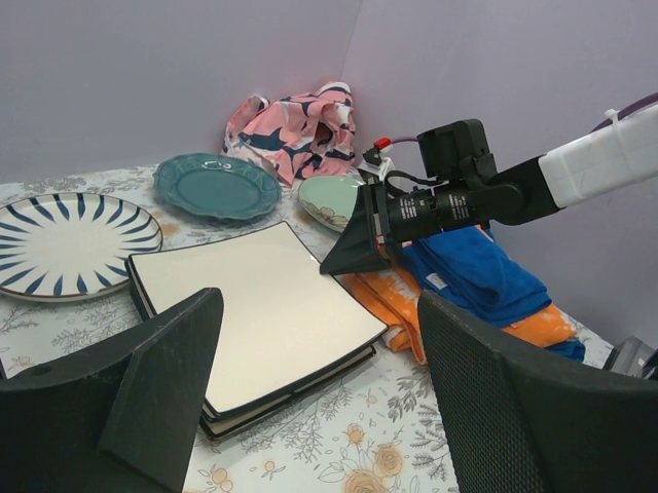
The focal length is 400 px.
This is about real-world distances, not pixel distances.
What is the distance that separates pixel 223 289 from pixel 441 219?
0.255m

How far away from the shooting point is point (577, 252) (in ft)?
2.162

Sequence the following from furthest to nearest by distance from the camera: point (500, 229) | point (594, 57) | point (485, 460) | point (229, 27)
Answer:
point (500, 229)
point (229, 27)
point (594, 57)
point (485, 460)

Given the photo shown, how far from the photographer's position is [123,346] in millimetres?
91

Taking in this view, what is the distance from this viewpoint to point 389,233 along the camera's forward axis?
0.459 metres

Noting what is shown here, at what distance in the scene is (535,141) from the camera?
65.4 centimetres

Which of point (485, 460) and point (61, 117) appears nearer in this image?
point (485, 460)

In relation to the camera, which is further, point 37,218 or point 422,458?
point 37,218

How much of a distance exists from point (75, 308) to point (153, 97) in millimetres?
392

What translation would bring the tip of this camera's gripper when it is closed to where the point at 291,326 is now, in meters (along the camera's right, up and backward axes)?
(-0.030, -0.063, -0.279)

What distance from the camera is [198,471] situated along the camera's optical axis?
1.083 feet

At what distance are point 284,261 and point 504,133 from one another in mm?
460

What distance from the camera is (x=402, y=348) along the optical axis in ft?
1.601

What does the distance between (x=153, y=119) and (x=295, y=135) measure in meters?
0.251

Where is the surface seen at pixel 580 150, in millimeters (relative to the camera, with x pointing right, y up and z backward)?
(231, 89, -355)

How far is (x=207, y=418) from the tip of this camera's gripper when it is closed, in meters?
0.235

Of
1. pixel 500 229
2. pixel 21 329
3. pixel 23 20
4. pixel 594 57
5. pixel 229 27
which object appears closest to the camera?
pixel 21 329

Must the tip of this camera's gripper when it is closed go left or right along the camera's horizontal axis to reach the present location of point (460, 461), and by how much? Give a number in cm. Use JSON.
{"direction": "right", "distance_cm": 3.8}

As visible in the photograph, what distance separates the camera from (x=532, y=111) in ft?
2.142

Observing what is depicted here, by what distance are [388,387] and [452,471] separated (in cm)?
10.1

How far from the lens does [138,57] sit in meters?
0.607

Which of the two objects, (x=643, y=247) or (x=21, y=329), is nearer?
(x=21, y=329)

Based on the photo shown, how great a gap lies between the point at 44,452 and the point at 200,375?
6.8 cm

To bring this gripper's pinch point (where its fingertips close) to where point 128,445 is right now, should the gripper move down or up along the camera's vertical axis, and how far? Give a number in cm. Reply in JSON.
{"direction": "down", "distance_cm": 2.2}

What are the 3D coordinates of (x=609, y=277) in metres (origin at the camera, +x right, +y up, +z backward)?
(0.461, -0.044, -0.637)

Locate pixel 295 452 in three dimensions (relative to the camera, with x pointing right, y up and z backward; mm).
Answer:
(-23, -183, -363)

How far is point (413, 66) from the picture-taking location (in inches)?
30.74
